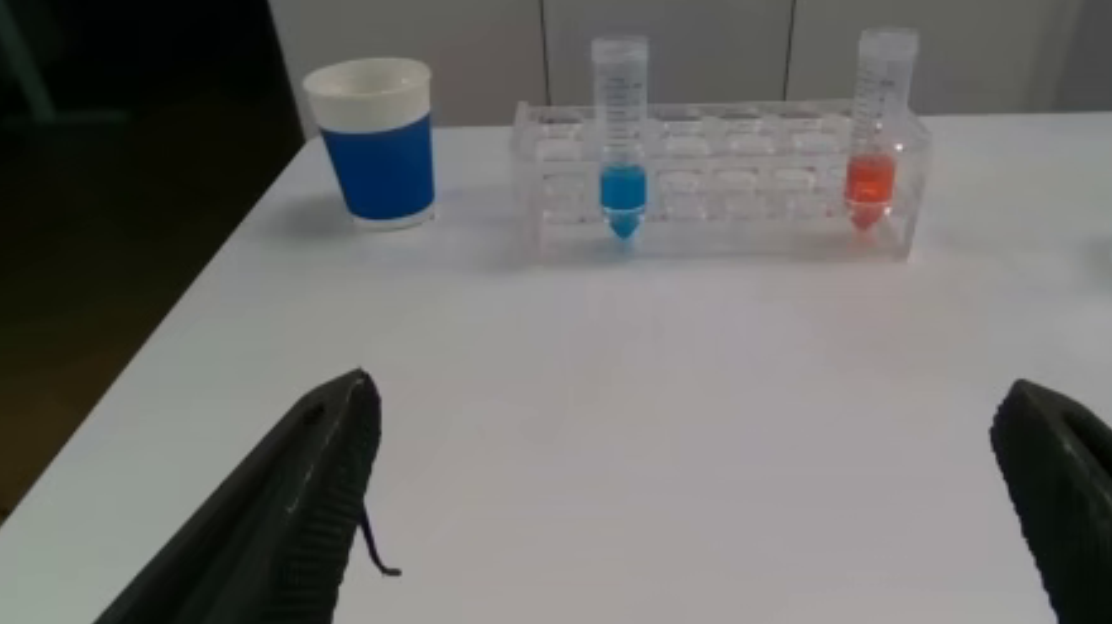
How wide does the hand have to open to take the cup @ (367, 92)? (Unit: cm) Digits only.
6.3
